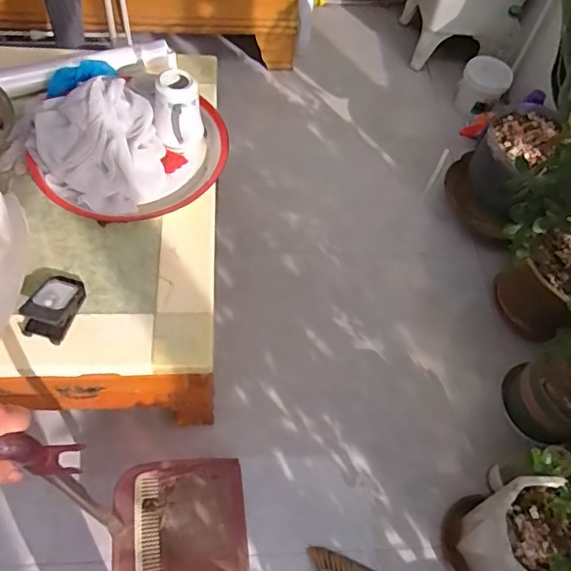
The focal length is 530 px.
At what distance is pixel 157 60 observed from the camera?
121.8 cm

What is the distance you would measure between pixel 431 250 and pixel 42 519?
1.21 metres

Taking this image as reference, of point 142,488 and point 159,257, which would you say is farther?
point 142,488

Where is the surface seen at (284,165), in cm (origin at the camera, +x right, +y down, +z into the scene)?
(-0.4, -39.4, 176.3)

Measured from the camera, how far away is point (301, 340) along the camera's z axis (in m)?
1.43

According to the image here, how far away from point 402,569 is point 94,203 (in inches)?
39.85

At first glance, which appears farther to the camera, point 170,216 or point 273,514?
point 273,514

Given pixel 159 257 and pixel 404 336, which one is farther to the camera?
pixel 404 336

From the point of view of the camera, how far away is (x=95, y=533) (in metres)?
1.18

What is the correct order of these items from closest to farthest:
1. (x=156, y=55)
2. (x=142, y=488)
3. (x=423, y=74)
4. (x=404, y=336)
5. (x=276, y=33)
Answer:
(x=142, y=488) < (x=156, y=55) < (x=404, y=336) < (x=276, y=33) < (x=423, y=74)

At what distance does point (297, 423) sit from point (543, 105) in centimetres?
113.2

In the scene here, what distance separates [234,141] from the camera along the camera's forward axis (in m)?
1.71

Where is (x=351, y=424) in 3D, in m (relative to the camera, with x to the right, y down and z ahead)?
(0.164, 0.345, 1.333)

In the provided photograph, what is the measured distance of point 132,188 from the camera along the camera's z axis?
102.9cm

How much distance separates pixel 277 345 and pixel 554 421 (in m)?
0.69

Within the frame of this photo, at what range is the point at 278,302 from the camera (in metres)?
1.51

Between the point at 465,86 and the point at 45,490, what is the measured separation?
179.1 cm

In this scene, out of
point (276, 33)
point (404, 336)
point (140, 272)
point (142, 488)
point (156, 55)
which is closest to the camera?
point (140, 272)

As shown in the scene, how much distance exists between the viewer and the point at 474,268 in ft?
5.21

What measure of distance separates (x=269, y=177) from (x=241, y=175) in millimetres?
114

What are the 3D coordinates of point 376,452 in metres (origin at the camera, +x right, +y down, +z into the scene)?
(0.224, 0.413, 1.318)

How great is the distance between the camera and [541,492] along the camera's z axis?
3.385 ft

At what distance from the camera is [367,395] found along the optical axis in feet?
4.49
